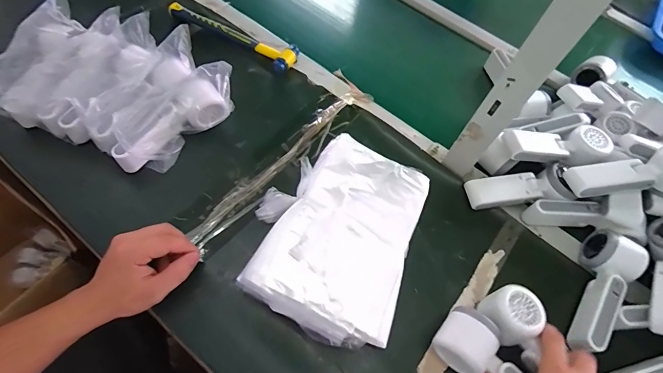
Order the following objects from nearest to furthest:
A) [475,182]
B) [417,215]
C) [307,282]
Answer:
[307,282] < [417,215] < [475,182]

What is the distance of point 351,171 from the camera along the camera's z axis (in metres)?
0.462

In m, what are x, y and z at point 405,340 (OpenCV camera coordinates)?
(0.087, 0.182, 0.423)

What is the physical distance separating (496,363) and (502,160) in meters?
0.278

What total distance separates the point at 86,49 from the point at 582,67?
0.823 meters

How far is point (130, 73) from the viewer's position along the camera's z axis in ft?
1.610

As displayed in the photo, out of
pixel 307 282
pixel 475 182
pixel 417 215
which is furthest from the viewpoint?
pixel 475 182

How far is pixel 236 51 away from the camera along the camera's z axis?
0.602 m

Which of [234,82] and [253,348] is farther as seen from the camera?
[234,82]

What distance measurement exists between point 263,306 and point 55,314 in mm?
209

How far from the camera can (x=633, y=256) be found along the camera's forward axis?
1.516 ft

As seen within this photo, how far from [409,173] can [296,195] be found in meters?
0.150

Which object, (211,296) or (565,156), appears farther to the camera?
(565,156)

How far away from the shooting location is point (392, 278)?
41.2 centimetres

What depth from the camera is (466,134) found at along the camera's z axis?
483 mm

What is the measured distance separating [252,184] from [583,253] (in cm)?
46.8

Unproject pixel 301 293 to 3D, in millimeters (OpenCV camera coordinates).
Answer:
(-33, 117, 392)

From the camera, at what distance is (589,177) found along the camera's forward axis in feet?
1.583

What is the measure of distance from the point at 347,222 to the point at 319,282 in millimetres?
75

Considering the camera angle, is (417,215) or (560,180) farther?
(560,180)

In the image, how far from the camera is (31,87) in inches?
18.16

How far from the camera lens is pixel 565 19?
1.092 ft

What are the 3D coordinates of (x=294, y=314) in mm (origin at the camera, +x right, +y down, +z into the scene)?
(-40, 139, 390)
